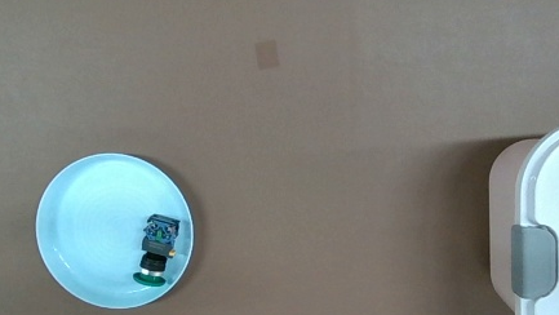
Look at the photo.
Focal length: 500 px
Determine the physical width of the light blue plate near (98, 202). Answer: 18.4 centimeters
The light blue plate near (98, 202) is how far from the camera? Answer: 58.9 centimeters
